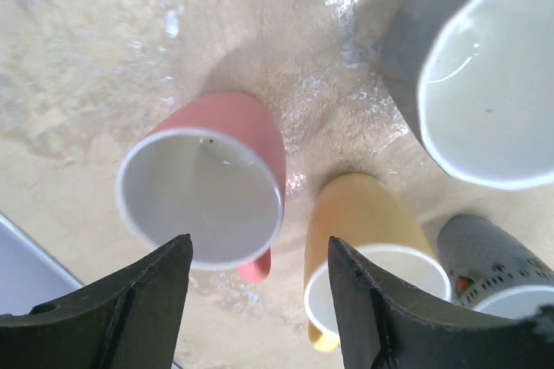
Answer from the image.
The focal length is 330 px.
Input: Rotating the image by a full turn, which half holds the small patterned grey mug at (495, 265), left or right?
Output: Right
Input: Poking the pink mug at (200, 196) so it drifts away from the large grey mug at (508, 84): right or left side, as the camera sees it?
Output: Right
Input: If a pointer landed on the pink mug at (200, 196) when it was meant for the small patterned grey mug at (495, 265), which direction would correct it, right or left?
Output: Right
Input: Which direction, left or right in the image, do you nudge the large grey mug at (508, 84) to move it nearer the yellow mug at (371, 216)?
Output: Left
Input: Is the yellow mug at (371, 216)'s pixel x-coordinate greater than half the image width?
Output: Yes
